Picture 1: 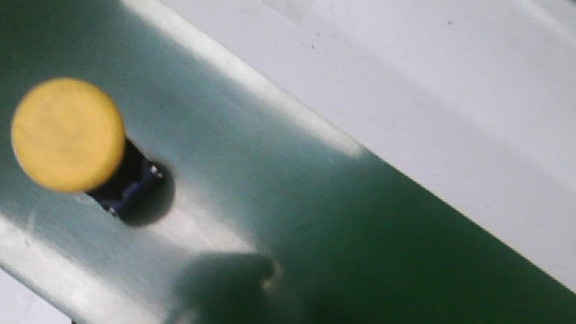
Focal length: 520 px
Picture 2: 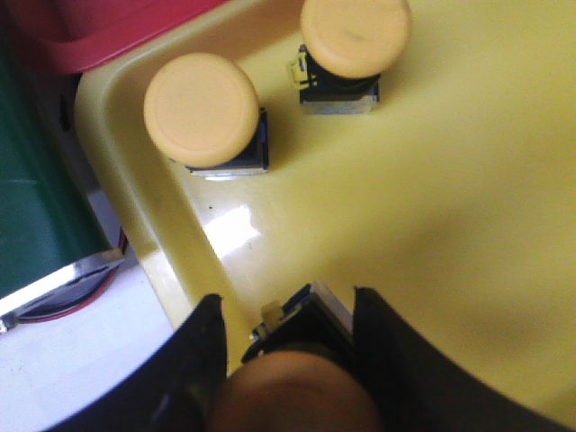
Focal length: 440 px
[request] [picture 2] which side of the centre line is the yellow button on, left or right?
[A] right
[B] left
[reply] B
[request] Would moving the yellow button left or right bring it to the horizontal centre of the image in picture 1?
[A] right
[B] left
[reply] A
